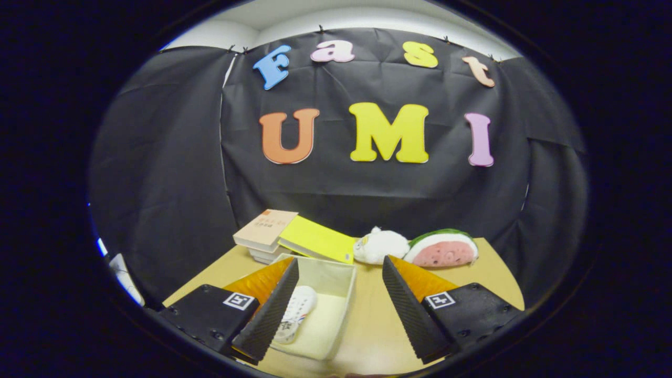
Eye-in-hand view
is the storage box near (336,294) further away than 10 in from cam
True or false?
true
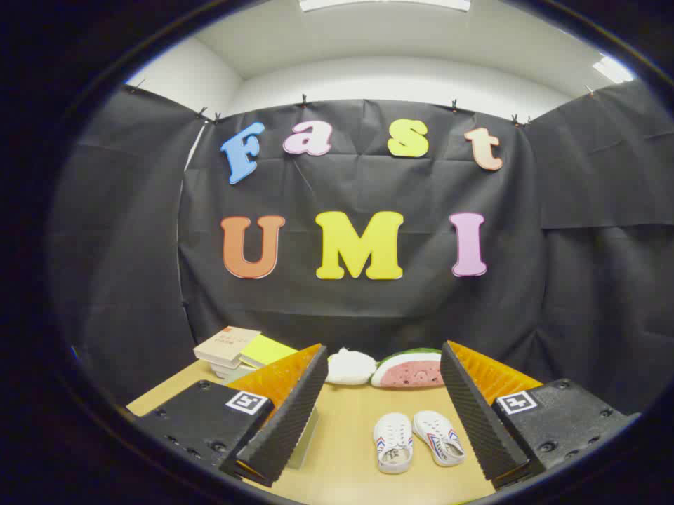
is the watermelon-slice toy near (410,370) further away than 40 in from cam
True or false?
false
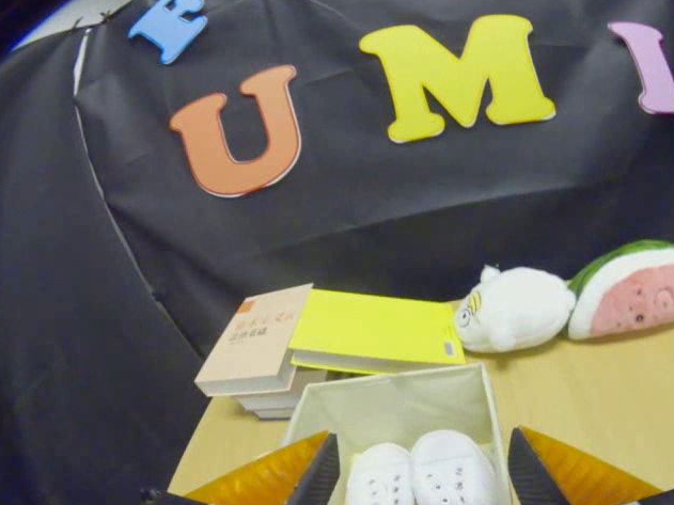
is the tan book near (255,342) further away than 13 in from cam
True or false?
true
